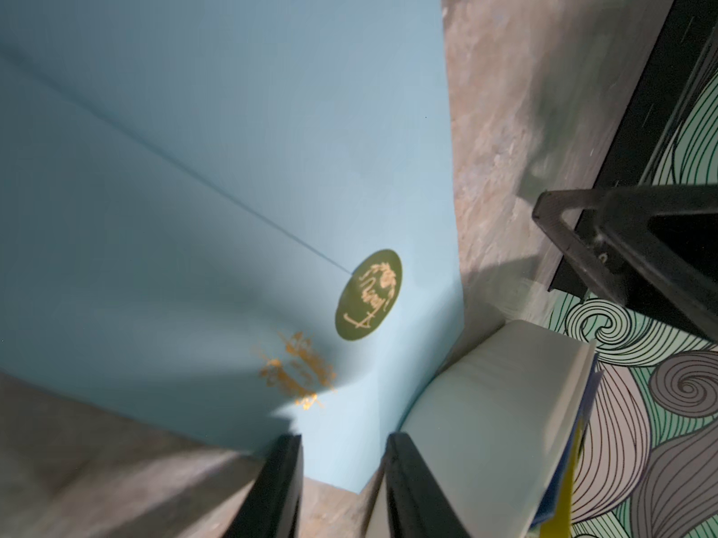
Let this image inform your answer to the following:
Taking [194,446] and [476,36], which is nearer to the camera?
[194,446]

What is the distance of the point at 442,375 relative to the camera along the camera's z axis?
184 mm

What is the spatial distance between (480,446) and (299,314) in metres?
0.11

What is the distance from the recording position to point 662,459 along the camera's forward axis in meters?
0.59

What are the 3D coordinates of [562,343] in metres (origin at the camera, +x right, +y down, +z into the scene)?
(0.159, 0.055, 0.245)

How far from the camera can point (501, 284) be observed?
23.1cm

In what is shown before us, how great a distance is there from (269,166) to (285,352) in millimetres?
45

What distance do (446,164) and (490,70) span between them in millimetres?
34

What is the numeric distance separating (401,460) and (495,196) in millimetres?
125

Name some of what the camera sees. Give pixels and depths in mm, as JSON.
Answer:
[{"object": "light-blue envelope", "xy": [152, 187], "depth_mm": 44}]

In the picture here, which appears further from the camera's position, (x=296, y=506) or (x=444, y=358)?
(x=444, y=358)

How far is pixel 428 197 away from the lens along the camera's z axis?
0.342 feet

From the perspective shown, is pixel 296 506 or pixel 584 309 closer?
pixel 296 506

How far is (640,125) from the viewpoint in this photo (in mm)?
371

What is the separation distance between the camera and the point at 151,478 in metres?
0.06

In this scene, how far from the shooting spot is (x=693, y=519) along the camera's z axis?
0.57 m

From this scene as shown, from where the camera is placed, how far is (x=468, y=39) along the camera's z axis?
9.0 cm

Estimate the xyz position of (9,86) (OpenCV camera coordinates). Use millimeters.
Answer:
(-40, -20, 33)
